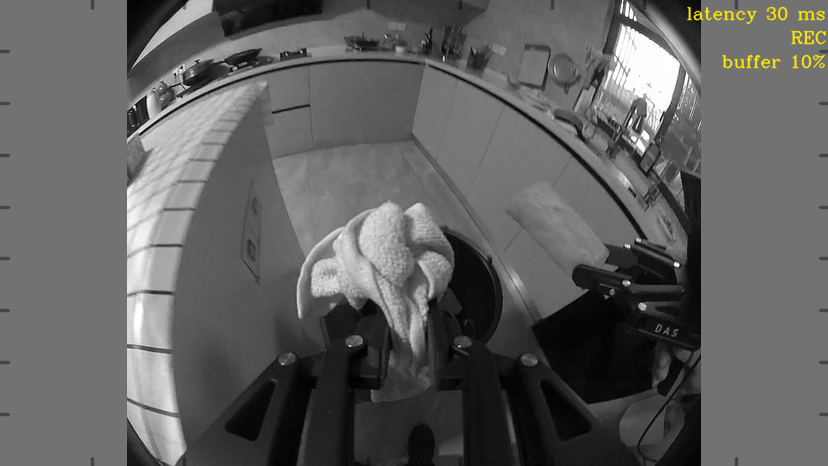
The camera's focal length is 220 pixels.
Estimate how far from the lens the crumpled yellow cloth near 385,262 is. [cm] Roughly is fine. Around 10 cm
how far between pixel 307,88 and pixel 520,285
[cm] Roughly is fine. Around 185 cm
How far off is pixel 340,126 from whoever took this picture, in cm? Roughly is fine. Around 150 cm
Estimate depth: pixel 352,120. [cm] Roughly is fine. Around 149 cm
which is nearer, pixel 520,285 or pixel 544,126 Pixel 544,126
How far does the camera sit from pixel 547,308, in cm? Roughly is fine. Around 90 cm
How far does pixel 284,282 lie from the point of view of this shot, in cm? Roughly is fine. Around 48 cm
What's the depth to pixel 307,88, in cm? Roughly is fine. Around 112 cm
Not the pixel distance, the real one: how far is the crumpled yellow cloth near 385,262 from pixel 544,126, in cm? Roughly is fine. Around 96 cm
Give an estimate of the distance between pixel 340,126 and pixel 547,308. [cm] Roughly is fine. Around 185 cm
